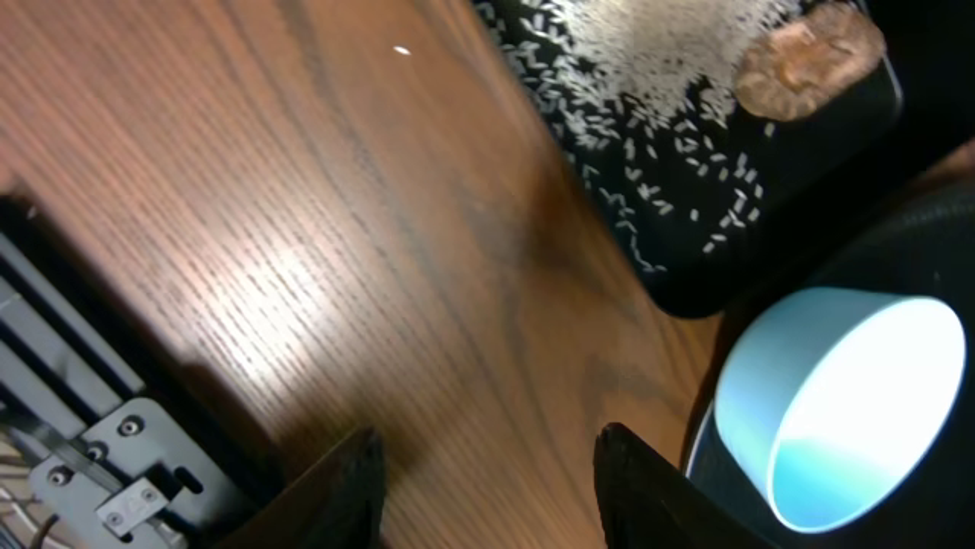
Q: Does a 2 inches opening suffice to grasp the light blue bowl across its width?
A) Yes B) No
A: B)
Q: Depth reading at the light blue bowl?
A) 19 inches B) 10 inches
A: B)
